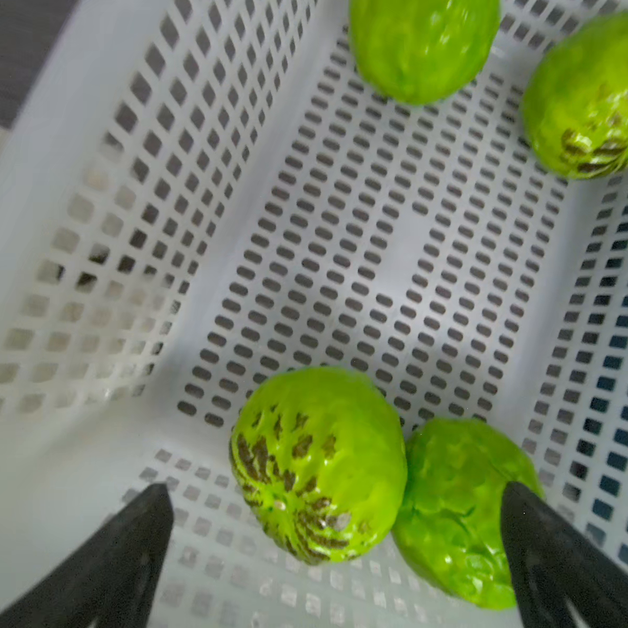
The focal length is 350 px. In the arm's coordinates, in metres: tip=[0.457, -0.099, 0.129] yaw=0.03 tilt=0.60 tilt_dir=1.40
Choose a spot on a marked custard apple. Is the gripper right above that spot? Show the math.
Marked custard apple: at (317, 438)
Spot straight below the gripper: (316, 467)
Gap right in the image ≈ 0.000 m
Gap up in the image ≈ 0.009 m
Image right, in the arm's axes = (cos(yaw), sin(yaw)) = (cos(0.03), sin(0.03)) = (1.000, 0.030)
Image up, in the arm's axes = (-sin(yaw), cos(yaw)) = (-0.030, 1.000)
Move = gap right · image right + gap up · image up = 0.000 · (1.000, 0.030) + 0.009 · (-0.030, 1.000) = (0.000, 0.009) m
Target = tip + move = (0.457, -0.099) + (0.000, 0.009) = (0.457, -0.090) m
Distance to move = √(0.000² + 0.009²) = 0.009 m
Lined up (within 0.02 m)? 0.009 < 0.02, so yes
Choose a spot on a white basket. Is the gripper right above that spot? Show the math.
White basket: at (226, 222)
Spot straight below the gripper: (316, 467)
Gap right in the image ≈ -0.043 m
Gap up in the image ≈ 0.104 m
Image right, in the arm's axes = (cos(yaw), sin(yaw)) = (cos(0.03), sin(0.03)) = (1.000, 0.030)
Image up, in the arm's axes = (-sin(yaw), cos(yaw)) = (-0.030, 1.000)
Move = gap right · image right + gap up · image up = -0.043 · (1.000, 0.030) + 0.104 · (-0.030, 1.000) = (-0.046, 0.103) m
Target = tip + move = (0.457, -0.099) + (-0.046, 0.103) = (0.411, 0.004) m
Distance to move = √((-0.046)² + 0.103²) = 0.113 m
Lined up (within 0.02 m)? 0.113 ≥ 0.02, so no
